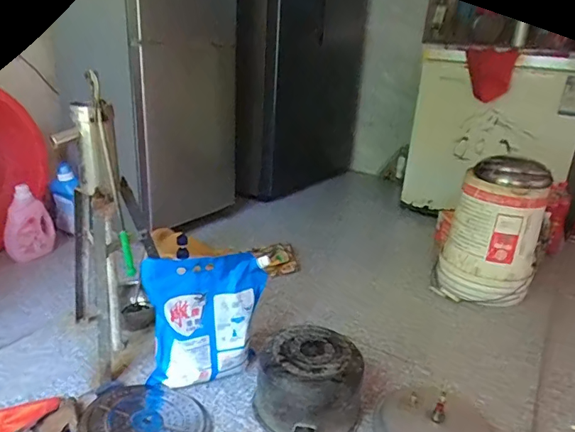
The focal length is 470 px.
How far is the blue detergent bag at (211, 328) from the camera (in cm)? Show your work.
Edges: (203, 257), (203, 383)
True span ≈ 29.6 cm
Span in pixels = 383 - 257 = 126 px
Distance = focal length * true span / span in pixels = 470 * 29.6 / 126 = 110.4 cm
